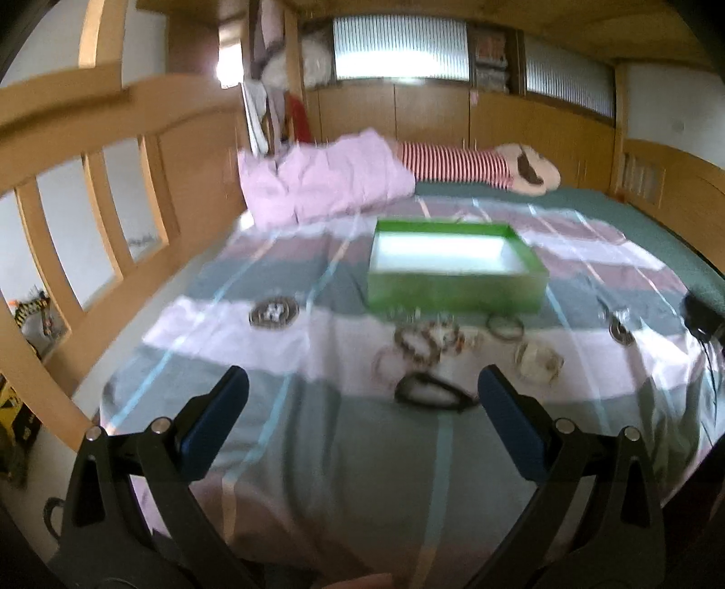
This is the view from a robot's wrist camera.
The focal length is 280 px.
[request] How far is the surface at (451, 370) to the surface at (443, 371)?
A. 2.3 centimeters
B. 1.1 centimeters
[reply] B
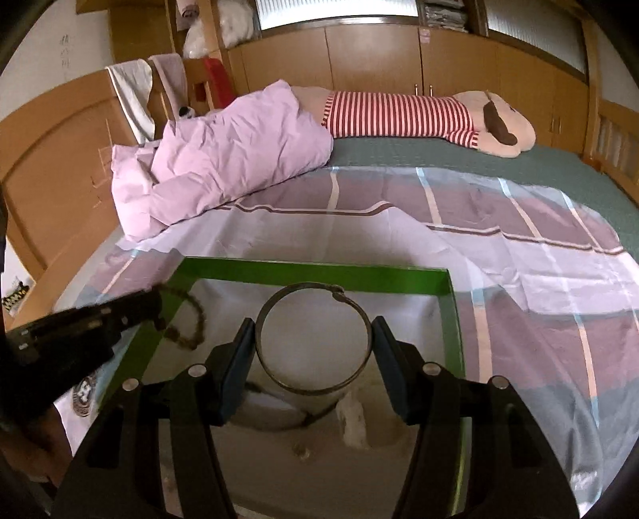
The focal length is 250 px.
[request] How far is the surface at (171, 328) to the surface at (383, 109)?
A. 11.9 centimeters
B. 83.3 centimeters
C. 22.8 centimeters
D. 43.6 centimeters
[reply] B
